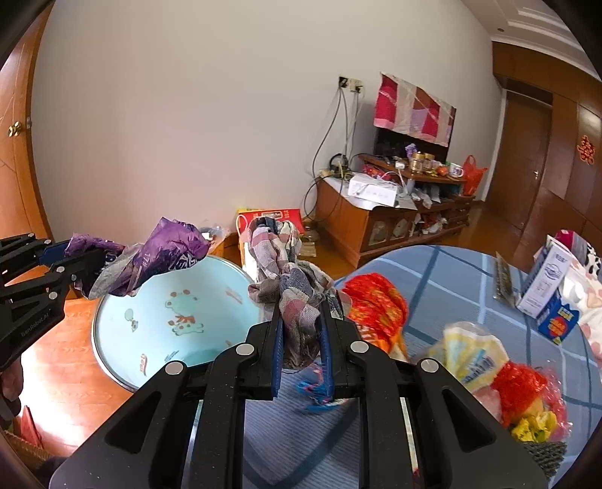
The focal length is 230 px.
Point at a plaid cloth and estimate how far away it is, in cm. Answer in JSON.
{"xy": [301, 286], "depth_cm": 11.5}
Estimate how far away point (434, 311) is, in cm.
24.7
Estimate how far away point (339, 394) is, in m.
0.064
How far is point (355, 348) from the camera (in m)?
0.074
